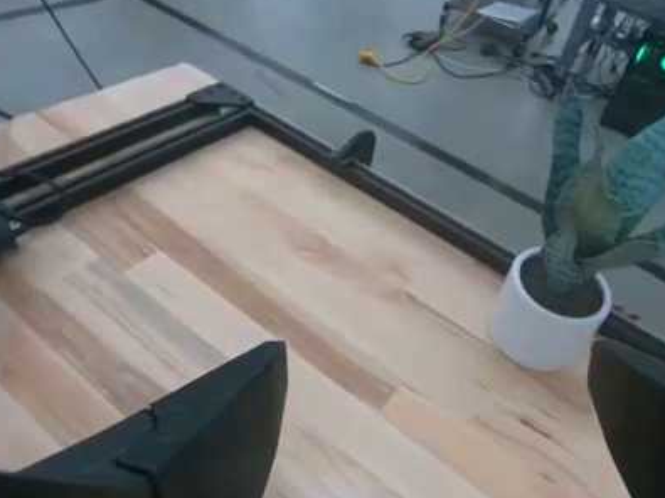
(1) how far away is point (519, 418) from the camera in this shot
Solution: Point (519, 418) sits about 45.3 cm away.
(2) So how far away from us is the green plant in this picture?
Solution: That's 44.8 cm.
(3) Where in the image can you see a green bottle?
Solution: I don't see any green bottle in this image.
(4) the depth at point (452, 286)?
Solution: It's 55.9 cm away.
